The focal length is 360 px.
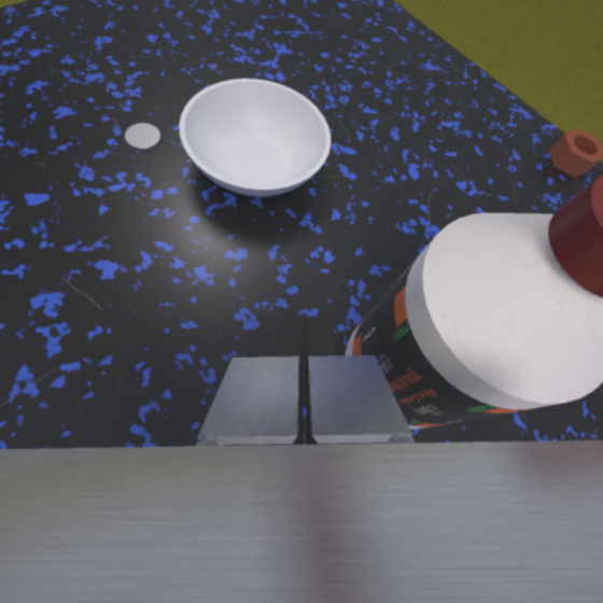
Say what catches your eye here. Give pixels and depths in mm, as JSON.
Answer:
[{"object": "nut", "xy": [572, 156], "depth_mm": 291}, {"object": "coin", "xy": [142, 136], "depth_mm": 249}, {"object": "bottle", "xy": [494, 316], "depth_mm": 103}, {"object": "bowl", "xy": [254, 136], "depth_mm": 261}]

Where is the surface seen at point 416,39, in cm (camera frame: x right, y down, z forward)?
(11.0, -25.2, 34.8)

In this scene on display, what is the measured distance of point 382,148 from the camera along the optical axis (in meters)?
0.282

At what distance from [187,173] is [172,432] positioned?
16.5 centimetres

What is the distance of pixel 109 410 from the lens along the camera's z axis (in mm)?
180

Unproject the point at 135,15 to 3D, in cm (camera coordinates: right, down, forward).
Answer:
(-13.8, -23.7, 30.1)

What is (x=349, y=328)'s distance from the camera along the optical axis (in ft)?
0.711

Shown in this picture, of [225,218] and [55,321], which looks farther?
[225,218]

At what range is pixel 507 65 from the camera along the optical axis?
1676mm

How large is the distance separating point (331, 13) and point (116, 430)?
394mm

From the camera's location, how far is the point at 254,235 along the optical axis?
0.233 meters

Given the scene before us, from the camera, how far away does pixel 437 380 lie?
12.6cm

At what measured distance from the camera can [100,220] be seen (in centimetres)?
22.1

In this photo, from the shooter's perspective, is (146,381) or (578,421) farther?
(578,421)

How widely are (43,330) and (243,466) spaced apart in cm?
18.6

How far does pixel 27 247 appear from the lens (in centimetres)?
20.7

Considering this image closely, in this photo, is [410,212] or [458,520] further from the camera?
[410,212]

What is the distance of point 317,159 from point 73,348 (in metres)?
0.181
